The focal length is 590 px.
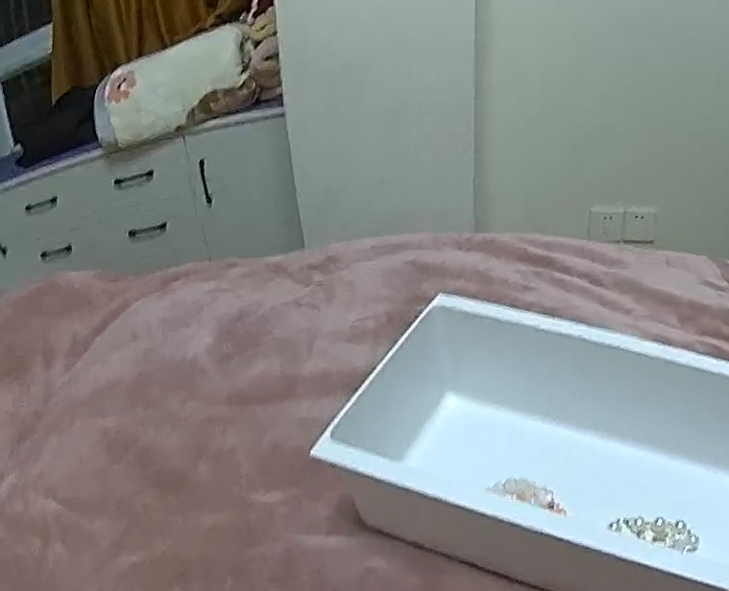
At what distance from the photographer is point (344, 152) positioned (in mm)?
1222

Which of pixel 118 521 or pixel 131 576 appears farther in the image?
pixel 118 521

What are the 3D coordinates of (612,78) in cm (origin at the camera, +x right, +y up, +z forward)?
(50.5, 51.2, 117.4)

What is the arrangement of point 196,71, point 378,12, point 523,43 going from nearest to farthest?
1. point 378,12
2. point 523,43
3. point 196,71

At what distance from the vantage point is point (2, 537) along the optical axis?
1.401ft

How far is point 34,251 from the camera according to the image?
5.725 feet

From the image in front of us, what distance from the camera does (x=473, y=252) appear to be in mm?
712

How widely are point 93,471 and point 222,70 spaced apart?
1.215 meters

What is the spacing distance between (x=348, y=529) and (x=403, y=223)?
94.9cm

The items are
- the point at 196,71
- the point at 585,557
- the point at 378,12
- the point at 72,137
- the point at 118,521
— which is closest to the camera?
the point at 585,557

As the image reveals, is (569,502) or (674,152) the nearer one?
(569,502)

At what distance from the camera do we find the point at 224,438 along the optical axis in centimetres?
51.0

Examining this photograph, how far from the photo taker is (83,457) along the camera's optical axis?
1.652ft

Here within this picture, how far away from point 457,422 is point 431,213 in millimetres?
837

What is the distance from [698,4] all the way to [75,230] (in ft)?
5.778

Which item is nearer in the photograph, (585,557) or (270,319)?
(585,557)

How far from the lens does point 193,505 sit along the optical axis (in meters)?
0.448

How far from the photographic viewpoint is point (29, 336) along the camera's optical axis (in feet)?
2.181

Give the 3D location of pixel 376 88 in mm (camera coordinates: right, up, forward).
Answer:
(5, 421, 1149)

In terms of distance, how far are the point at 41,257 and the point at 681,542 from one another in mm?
1943

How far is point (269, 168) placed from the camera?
1.576 metres

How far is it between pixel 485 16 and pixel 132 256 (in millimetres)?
1206

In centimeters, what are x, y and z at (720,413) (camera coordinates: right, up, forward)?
(25.6, -7.7, 36.5)
